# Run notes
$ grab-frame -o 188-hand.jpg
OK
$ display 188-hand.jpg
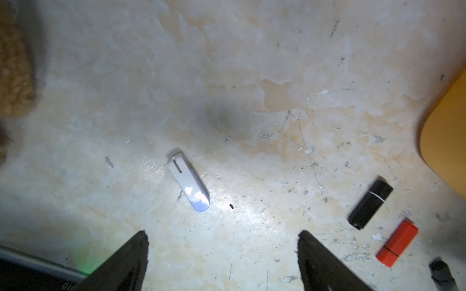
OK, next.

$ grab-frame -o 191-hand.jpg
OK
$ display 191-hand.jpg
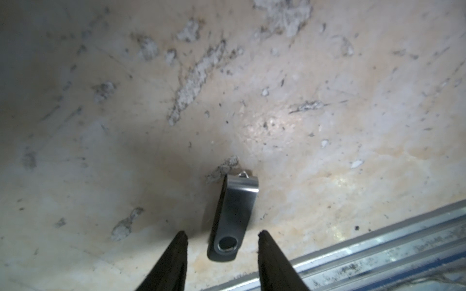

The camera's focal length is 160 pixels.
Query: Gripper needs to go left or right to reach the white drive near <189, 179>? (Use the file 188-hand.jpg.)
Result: left
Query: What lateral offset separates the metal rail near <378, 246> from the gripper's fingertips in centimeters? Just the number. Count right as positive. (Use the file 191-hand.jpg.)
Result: +12.0
